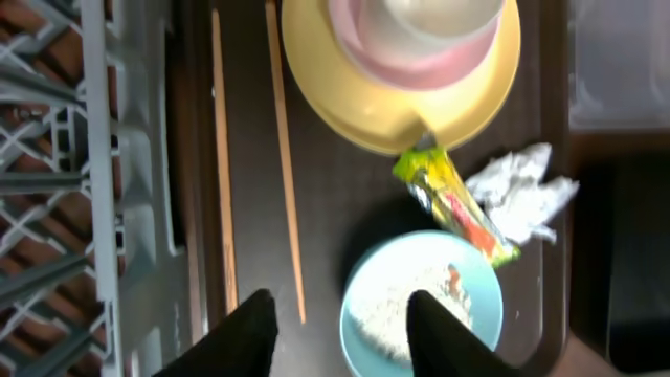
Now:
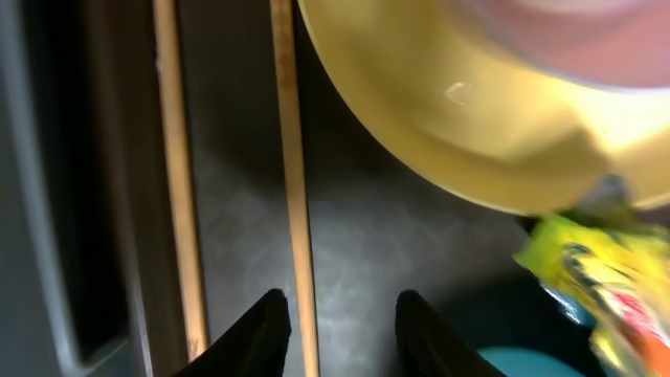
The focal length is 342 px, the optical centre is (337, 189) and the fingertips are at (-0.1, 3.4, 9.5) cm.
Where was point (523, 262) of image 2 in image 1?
[398, 176]
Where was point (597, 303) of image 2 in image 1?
[436, 199]
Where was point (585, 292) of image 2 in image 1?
[429, 193]
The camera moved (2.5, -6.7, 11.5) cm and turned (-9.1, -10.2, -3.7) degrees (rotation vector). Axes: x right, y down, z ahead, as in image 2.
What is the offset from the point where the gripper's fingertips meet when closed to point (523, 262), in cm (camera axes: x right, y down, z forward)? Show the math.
In image 1: (398, 176)
Lens distortion: small
With the camera's turn undone = (398, 176) rotated by (9.1, 10.2, 3.7) degrees = (468, 125)
Parallax in y = 125 − 262 = -137 px
Pixels from centre = 125 − 189 = -64 px
Depth = (focal length × move down − pixels from centre × move ahead) ÷ parallax = (342 × (-6.7) − (-64) × 11.5) ÷ (-137) = (-2291.4 − (-736)) ÷ (-137) = -1555.4 ÷ (-137) = 11.4 cm
Right of the camera = (x − centre x) × depth ÷ focal length = (523 − 337) × 11.4 ÷ 342 = 6.2 cm
Down from the camera = (y − centre y) × depth ÷ focal length = (262 − 189) × 11.4 ÷ 342 = 2.4 cm
Offset = (right, down, depth) − fingertips = (6.2, 2.4, 11.4) − (-0.1, 3.4, 9.5) = (6.3, -1.0, 1.9) cm
Between the fingers? no
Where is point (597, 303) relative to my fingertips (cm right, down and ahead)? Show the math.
In image 1: (436, 199)
Lens distortion: small
With the camera's turn undone = (436, 199) rotated by (9.1, 10.2, 3.7) degrees = (508, 152)
Parallax in y = 152 − 303 = -151 px
Pixels from centre = 152 − 189 = -37 px
Depth = (focal length × move down − pixels from centre × move ahead) ÷ parallax = (342 × (-6.7) − (-37) × 11.5) ÷ (-151) = (-2291.4 − (-425.5)) ÷ (-151) = -1865.9 ÷ (-151) = 12.4 cm
Right of the camera ≈ 9.6 cm
Down from the camera ≈ 4.2 cm
Offset = (right, down, depth) − fingertips = (9.6, 4.2, 12.4) − (-0.1, 3.4, 9.5) = (9.7, 0.8, 2.9) cm
Between the fingers? no
